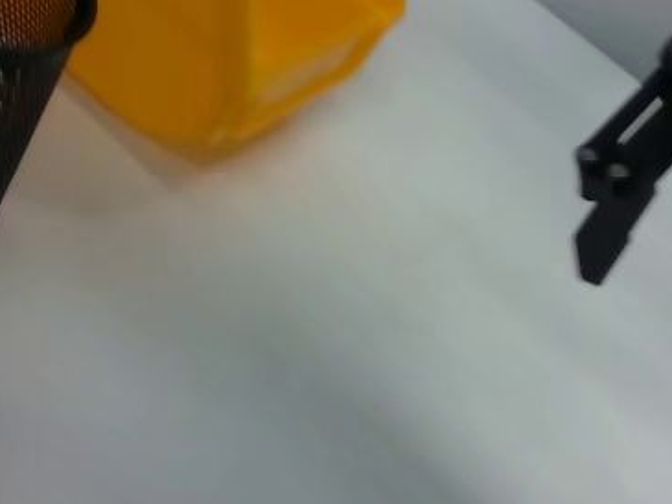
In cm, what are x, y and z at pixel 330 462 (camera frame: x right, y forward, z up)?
(-0.2, 38.8, -7.3)

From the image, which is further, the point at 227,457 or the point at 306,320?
the point at 306,320

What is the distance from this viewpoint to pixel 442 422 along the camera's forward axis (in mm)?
433

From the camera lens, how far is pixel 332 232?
0.481 metres

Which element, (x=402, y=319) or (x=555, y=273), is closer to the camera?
(x=402, y=319)

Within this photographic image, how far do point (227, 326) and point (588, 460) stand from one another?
0.536 feet

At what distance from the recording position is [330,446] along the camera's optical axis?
393 millimetres

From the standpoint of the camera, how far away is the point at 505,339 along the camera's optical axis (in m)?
0.492

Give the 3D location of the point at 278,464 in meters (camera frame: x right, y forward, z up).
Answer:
(-0.019, 0.375, -0.071)

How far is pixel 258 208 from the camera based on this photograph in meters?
0.466

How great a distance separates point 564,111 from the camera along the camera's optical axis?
68.4 cm

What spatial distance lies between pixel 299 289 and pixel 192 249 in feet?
0.153

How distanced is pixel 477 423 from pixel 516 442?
18 millimetres

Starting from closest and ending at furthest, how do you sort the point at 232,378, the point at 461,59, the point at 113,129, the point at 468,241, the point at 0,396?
1. the point at 0,396
2. the point at 232,378
3. the point at 113,129
4. the point at 468,241
5. the point at 461,59

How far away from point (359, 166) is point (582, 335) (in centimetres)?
12.9

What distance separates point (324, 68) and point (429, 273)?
10.1cm

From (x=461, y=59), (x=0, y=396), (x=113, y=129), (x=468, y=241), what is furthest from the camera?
(x=461, y=59)

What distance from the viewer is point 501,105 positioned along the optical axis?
64.7cm

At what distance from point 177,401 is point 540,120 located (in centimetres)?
35.8

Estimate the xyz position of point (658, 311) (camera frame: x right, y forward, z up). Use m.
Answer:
(0.161, 0.577, -0.030)

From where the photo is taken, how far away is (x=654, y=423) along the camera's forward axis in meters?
0.506

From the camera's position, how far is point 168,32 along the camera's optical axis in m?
0.420

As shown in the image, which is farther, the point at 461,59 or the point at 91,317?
the point at 461,59
